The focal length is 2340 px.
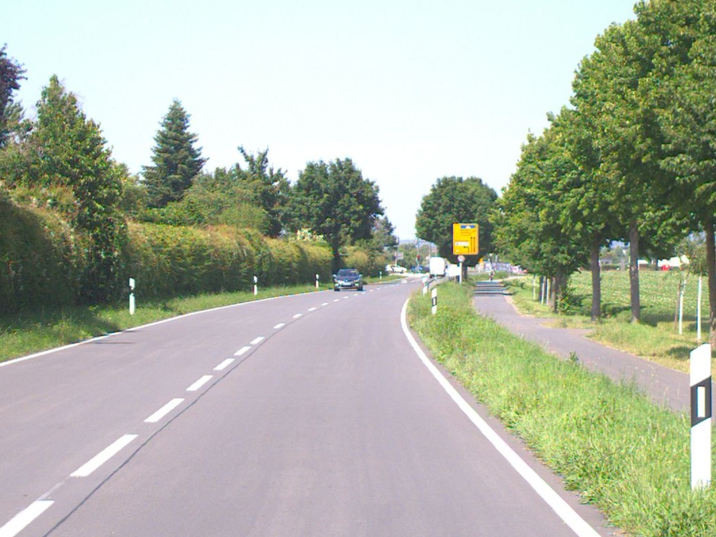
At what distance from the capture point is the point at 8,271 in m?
49.1

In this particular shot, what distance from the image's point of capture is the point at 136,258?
73.9 m

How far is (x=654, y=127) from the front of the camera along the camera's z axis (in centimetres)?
5376

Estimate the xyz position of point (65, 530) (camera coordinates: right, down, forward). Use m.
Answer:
(-1.69, 1.50, 13.51)

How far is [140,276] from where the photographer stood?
75.2 metres

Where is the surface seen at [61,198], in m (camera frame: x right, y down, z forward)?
(-8.09, -1.91, 63.95)

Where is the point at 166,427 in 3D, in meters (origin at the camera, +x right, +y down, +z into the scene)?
(-1.81, 1.50, 22.13)

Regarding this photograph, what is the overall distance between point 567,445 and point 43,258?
115 ft

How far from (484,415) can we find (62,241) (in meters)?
31.5

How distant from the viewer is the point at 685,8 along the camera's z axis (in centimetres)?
5489

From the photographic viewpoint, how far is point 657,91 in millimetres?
53563

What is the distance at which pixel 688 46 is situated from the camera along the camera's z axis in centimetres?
5484

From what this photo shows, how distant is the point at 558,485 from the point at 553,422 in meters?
4.33

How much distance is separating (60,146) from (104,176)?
1.63 meters

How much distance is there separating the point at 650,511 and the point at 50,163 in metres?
55.5

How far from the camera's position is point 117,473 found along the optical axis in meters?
17.3

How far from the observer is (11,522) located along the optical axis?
13862mm
